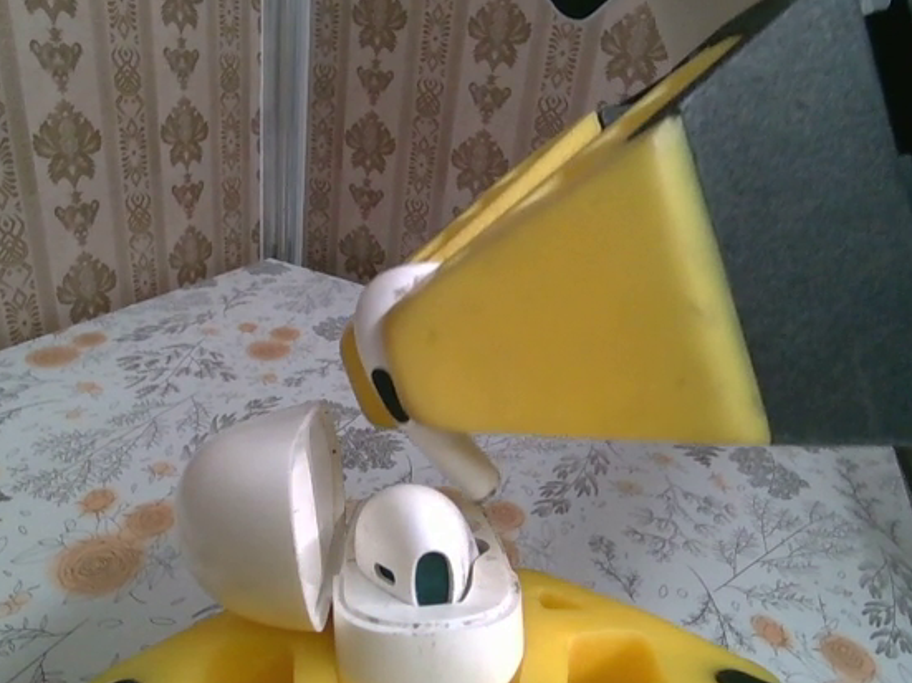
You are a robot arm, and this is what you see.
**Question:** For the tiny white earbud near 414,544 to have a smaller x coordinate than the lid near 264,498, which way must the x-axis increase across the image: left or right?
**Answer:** left

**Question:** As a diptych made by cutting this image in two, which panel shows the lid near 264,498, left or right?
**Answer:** left

